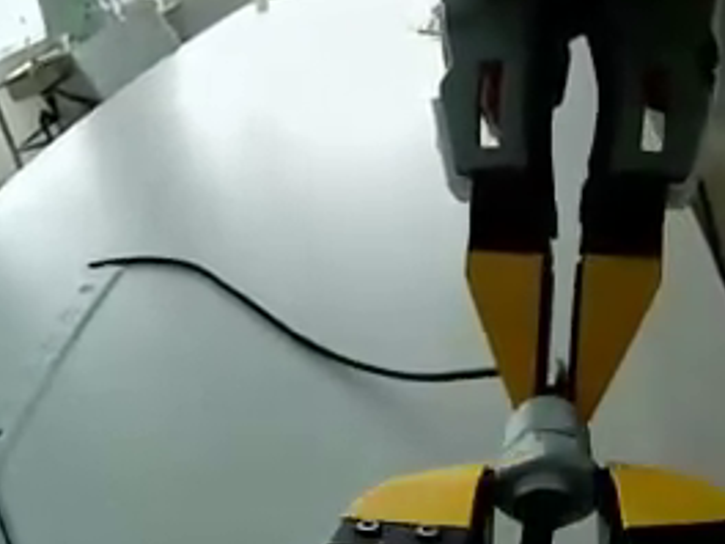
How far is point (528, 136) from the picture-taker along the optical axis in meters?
0.150

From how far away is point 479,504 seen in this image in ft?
0.323

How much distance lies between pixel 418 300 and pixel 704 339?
8.10 inches

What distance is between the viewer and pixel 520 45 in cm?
15.1

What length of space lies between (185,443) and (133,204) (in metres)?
0.455

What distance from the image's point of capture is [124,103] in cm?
126.9

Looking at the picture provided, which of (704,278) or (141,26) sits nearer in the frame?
(704,278)

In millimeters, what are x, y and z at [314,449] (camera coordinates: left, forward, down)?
(34, 349, 108)

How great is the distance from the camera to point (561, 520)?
10.7 centimetres

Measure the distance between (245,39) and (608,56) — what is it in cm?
146.2

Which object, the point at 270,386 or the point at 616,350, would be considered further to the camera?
the point at 270,386

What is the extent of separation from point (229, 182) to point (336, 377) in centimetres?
38.5

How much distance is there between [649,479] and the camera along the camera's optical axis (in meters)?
0.094

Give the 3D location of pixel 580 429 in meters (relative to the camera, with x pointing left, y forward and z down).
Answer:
(-0.047, 0.120, 0.036)

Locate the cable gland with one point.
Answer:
(539, 462)

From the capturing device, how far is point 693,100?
131mm

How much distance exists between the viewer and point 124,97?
1.323 metres

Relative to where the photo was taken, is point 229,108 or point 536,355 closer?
point 536,355
